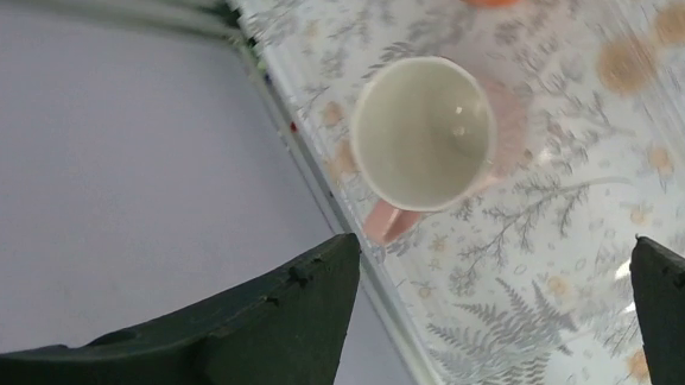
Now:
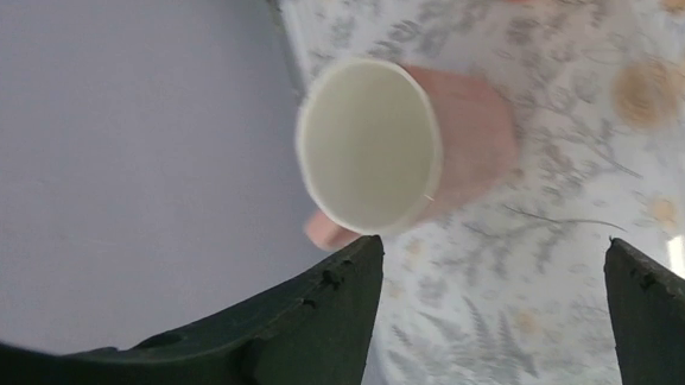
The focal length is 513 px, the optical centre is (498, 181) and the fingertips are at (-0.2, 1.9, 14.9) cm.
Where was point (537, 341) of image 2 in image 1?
[571, 299]
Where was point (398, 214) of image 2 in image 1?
[449, 197]
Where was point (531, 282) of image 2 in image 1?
[556, 248]
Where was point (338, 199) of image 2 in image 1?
[395, 188]
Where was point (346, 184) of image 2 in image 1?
[398, 177]
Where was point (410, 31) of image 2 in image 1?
[402, 51]
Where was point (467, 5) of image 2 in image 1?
[453, 19]
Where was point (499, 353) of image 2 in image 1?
[537, 320]
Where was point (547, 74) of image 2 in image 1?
[538, 64]
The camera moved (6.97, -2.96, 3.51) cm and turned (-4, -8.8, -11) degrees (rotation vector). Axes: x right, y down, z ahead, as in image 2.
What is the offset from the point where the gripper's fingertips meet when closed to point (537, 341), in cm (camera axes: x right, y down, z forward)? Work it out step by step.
In image 1: (571, 299)
Lens distortion: small
Corrected for the turn = (571, 299) rotated by (4, 8.8, 11) degrees = (630, 285)
Shift in x = 630 - 537 = 93 px
Pixels from centre = 630 - 498 = 132 px
Depth = (focal length * move right - pixels from centre * move ahead) / shift = (513 * 6.97 - 132 * 3.51) / 93 = (3575.61 - 463.32) / 93 = 3112.29 / 93 = 33.5 cm
Right of the camera = (x - centre x) * depth / focal length = (537 - 498) * 33.5 / 513 = 2.5 cm
Down from the camera = (y - centre y) * depth / focal length = (341 - 181) * 33.5 / 513 = 10.4 cm
From the fingertips = (right, down, depth) - fingertips = (2.5, 10.4, 33.5) - (-0.2, 1.9, 14.9) = (2.7, 8.5, 18.6) cm
Between the fingers? no
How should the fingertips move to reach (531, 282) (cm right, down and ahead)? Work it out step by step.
In image 1: (556, 248)
Lens distortion: small
Corrected for the turn = (556, 248) rotated by (4, 8.8, 11) degrees = (626, 231)
Shift in x = 626 - 531 = 95 px
Pixels from centre = 626 - 498 = 128 px
Depth = (focal length * move right - pixels from centre * move ahead) / shift = (513 * 6.97 - 128 * 3.51) / 95 = (3575.61 - 449.28) / 95 = 3126.33 / 95 = 32.9 cm
Right of the camera = (x - centre x) * depth / focal length = (531 - 498) * 32.9 / 513 = 2.1 cm
Down from the camera = (y - centre y) * depth / focal length = (282 - 181) * 32.9 / 513 = 6.5 cm
From the fingertips = (right, down, depth) - fingertips = (2.1, 6.5, 32.9) - (-0.2, 1.9, 14.9) = (2.3, 4.6, 18.0) cm
Between the fingers? no
